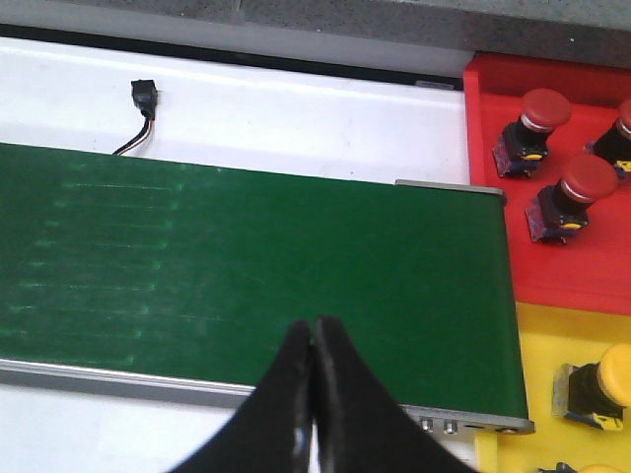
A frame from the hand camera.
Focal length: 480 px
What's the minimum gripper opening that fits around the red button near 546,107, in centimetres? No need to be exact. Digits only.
3
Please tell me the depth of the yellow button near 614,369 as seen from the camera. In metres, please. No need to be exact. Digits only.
0.28
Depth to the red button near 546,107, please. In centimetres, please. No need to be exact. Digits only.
37
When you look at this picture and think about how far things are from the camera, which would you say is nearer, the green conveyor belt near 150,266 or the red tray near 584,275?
green conveyor belt
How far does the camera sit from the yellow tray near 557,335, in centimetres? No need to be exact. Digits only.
36
